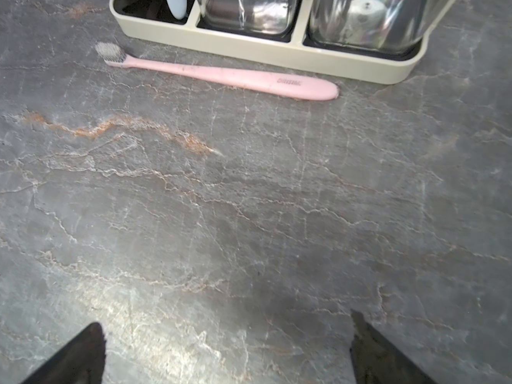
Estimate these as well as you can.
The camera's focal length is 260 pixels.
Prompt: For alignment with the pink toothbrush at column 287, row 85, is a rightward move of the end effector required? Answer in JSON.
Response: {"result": true}

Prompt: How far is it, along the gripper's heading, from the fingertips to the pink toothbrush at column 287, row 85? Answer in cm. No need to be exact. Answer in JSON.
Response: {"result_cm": 13}

